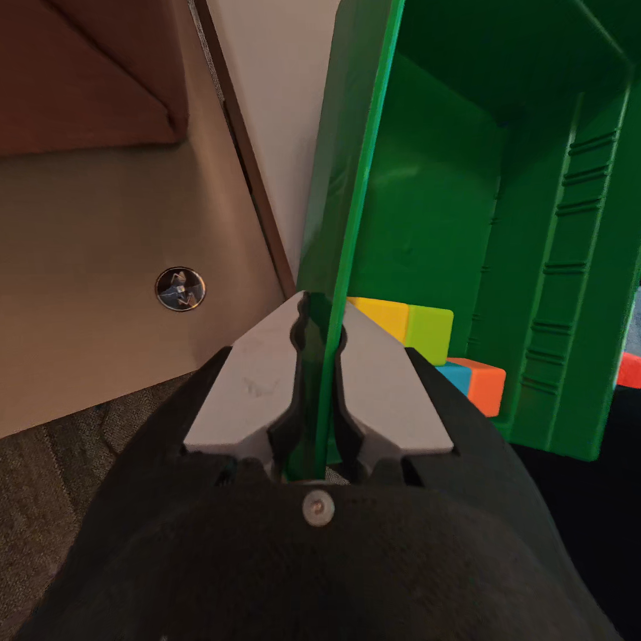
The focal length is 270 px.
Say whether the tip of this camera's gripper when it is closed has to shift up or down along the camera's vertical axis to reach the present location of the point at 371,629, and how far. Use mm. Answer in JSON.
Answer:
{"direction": "down", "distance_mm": 58}

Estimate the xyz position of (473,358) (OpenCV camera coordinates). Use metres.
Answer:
(0.143, 0.036, 0.252)

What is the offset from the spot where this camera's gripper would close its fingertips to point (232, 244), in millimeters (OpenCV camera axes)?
(-73, -48, 71)

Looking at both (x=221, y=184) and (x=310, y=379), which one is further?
(x=221, y=184)

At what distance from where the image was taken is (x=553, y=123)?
21.8 centimetres

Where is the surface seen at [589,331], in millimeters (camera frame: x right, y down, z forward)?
(190, 8, 190)

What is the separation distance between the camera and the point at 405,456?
0.063 m

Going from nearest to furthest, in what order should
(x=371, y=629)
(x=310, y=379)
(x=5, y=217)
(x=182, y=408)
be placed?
(x=371, y=629) < (x=182, y=408) < (x=310, y=379) < (x=5, y=217)

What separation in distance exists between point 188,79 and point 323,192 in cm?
18.4

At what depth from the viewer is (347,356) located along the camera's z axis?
0.091 metres

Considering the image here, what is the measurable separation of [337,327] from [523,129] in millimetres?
273

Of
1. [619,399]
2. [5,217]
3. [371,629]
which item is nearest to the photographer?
[371,629]

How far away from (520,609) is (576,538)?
308 millimetres

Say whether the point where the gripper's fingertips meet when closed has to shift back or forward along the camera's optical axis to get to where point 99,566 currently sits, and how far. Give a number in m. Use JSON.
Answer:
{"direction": "back", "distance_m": 0.107}

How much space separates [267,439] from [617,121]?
30.3 cm

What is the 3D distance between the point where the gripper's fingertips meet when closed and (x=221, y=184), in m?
0.146

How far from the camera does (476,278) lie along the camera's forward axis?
24.9 cm

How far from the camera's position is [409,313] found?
17.4cm

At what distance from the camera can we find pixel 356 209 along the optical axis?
0.101m

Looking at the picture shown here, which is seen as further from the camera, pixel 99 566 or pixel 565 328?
pixel 565 328

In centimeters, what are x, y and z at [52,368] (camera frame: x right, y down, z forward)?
(-17.6, 3.1, 17.6)

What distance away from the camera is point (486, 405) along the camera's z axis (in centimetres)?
20.9

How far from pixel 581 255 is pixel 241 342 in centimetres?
24.8

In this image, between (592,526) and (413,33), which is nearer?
(413,33)

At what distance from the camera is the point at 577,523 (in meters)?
0.235

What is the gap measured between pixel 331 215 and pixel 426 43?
16.9cm

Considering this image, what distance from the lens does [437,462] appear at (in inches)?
2.40
